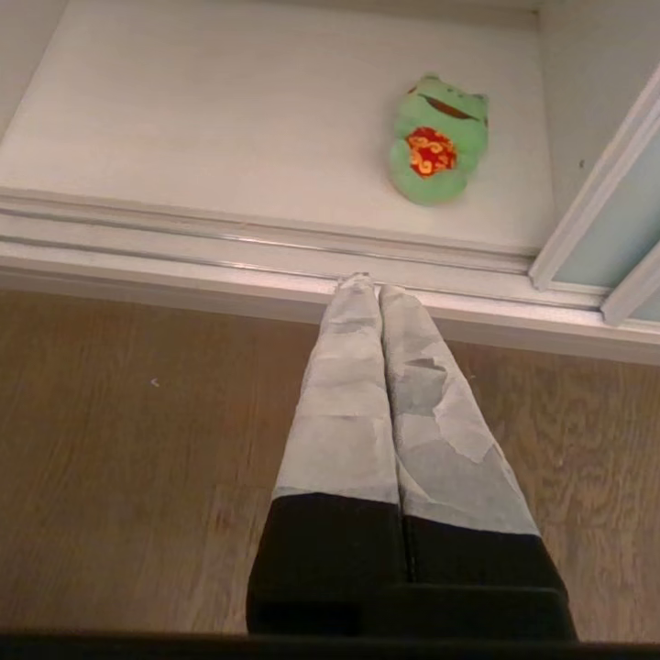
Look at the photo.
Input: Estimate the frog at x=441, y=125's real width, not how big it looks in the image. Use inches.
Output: around 4.6 inches
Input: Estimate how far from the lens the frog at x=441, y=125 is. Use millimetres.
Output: around 745 millimetres
